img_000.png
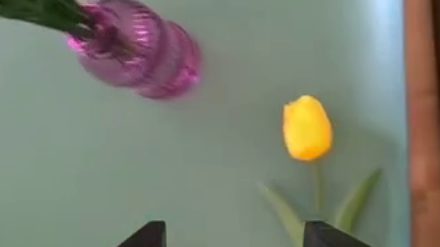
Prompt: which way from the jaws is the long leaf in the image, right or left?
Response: Right.

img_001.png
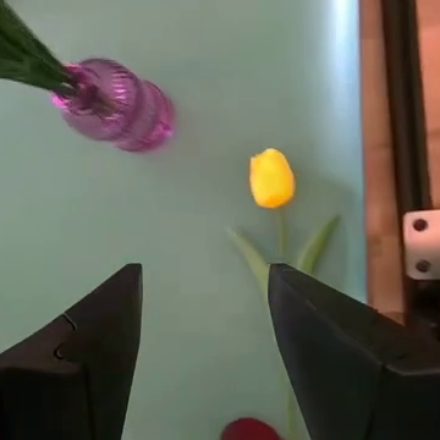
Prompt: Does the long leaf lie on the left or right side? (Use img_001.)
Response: Right.

